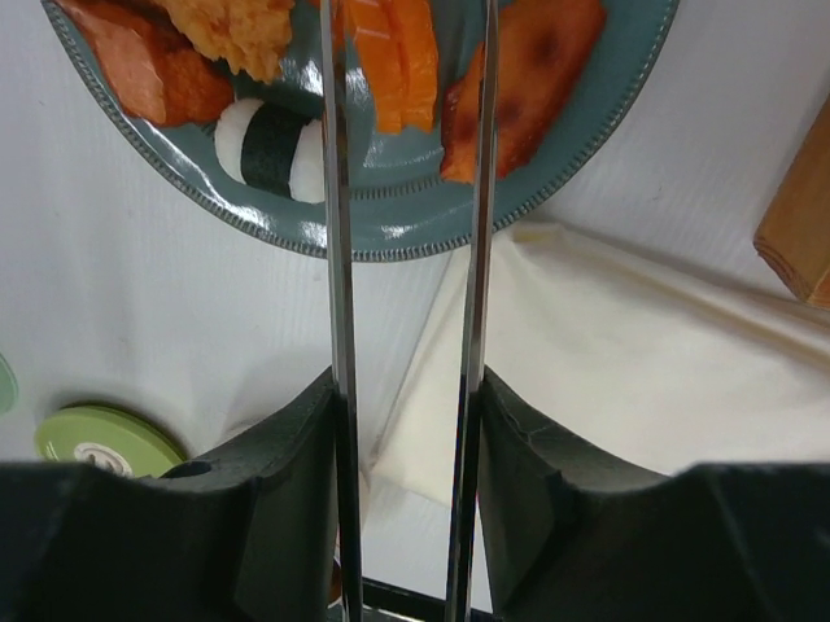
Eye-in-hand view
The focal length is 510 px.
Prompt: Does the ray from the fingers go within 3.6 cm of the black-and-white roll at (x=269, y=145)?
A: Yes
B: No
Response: B

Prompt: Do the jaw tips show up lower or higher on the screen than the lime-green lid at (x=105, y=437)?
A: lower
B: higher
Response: B

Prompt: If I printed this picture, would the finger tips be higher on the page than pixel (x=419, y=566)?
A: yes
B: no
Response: A

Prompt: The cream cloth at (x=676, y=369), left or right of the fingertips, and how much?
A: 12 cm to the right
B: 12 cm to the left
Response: A

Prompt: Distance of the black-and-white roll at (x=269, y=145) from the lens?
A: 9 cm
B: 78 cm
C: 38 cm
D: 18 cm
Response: D

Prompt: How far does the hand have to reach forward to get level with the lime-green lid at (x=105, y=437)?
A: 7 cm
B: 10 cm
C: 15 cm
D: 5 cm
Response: A

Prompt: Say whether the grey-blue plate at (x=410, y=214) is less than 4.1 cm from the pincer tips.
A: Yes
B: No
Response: B

